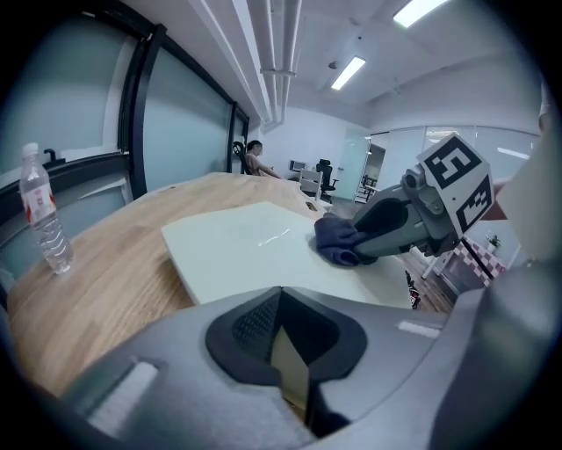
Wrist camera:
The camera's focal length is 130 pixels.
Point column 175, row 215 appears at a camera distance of 0.308 meters.
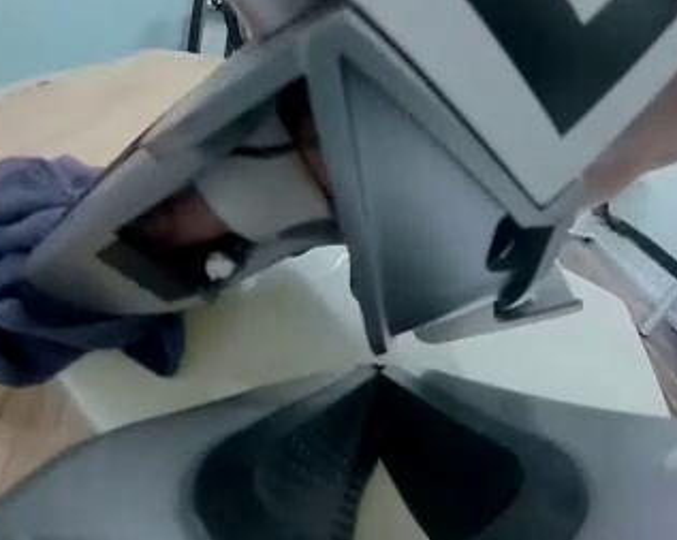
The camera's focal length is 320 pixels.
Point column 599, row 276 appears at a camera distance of 2.088 meters.
